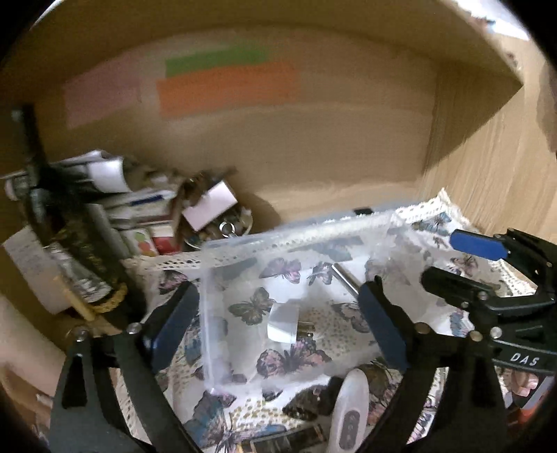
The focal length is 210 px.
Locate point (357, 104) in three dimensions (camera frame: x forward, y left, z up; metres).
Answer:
(0.306, -0.134, 0.204)

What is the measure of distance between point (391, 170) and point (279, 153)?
25.0 cm

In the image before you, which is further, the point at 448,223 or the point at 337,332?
the point at 448,223

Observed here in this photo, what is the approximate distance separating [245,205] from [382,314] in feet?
1.031

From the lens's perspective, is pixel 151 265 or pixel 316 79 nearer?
pixel 151 265

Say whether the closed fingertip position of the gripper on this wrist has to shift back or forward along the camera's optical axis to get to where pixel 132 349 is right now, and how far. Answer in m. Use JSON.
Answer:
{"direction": "back", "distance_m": 0.076}

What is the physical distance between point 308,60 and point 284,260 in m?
0.302

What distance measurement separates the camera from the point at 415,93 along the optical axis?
302 mm

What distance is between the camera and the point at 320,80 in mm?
271

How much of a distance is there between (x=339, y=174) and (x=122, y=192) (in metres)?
0.349

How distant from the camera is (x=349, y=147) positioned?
352 millimetres

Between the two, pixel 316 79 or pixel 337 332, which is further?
pixel 316 79

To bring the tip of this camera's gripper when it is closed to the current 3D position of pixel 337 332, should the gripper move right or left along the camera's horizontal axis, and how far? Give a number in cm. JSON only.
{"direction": "right", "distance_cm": 6.5}

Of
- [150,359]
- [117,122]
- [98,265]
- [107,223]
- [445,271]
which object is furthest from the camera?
[117,122]

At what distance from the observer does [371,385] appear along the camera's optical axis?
15.8cm

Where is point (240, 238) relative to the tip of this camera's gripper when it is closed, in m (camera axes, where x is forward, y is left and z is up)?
(0.106, 0.043, 0.020)

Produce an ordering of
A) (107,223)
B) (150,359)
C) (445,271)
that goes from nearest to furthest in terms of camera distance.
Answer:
(150,359) → (445,271) → (107,223)

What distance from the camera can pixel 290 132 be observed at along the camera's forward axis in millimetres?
315

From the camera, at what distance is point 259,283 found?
0.274m

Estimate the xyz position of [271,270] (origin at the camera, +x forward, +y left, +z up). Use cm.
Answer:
(29.1, 1.0, -6.3)

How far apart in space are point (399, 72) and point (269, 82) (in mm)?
249

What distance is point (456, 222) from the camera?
33.3 cm

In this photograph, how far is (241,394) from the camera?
15.8 cm

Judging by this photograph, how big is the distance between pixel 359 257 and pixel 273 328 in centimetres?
17.9

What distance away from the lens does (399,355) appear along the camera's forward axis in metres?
0.061

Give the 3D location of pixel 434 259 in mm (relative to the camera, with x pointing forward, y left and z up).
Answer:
(286, -260, -57)

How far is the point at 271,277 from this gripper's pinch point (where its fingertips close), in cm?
15.5
